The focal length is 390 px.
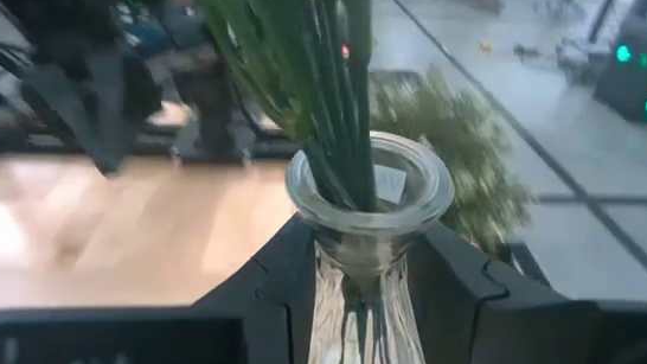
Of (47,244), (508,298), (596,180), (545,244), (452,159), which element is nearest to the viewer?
(508,298)

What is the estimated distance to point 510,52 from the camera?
371.4 centimetres

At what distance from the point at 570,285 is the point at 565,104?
1871 millimetres

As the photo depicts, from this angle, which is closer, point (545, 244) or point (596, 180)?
point (545, 244)

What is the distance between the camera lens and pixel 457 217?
311 millimetres

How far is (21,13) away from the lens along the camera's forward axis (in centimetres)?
21.4

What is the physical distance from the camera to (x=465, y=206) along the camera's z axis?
0.308 meters

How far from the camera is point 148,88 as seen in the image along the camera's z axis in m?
0.253

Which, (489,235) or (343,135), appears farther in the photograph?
(489,235)

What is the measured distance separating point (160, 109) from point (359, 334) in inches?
8.95

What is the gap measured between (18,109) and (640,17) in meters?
3.940

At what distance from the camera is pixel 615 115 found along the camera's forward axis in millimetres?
2745

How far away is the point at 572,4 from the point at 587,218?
2896 mm

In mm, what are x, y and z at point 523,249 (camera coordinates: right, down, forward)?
(115, 39, 221)

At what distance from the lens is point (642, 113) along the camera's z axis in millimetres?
2634

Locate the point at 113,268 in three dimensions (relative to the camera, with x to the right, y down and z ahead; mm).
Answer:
(-231, 95, 419)

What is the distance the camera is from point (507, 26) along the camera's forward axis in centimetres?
397.4

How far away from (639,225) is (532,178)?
1.656 ft

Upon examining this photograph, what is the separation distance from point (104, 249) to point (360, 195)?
0.447 metres

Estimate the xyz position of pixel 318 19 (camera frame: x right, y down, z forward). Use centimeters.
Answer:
(-0.1, -2.8, 6.6)

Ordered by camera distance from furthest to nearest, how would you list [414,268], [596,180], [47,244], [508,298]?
[596,180] → [47,244] → [414,268] → [508,298]

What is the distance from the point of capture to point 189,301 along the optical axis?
0.391 m

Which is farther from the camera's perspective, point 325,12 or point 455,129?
point 455,129
